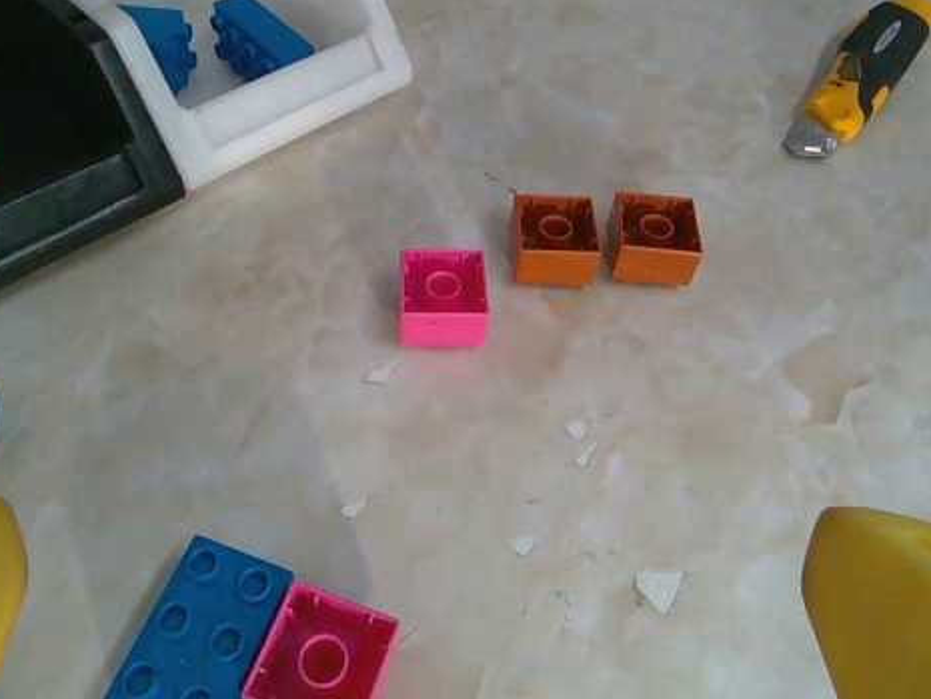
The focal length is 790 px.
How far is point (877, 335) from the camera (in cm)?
30.5
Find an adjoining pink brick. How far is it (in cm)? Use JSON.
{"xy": [323, 659], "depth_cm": 20.5}
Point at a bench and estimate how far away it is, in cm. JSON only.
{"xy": [781, 393], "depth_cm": 28.6}
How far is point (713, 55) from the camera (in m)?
0.43
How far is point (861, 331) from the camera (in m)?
0.31
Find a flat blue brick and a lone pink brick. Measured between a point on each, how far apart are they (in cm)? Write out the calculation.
Flat blue brick: pixel (197, 633), depth ≈ 20.8 cm
Lone pink brick: pixel (441, 299), depth ≈ 28.6 cm
Gap in the image plane ≈ 10.9 cm
Depth gap = 28.6 - 20.8 = 7.8 cm
Straight-line distance = √(gap in the image plane² + depth gap²) = √(10.9² + 7.8²) = 13.4 cm
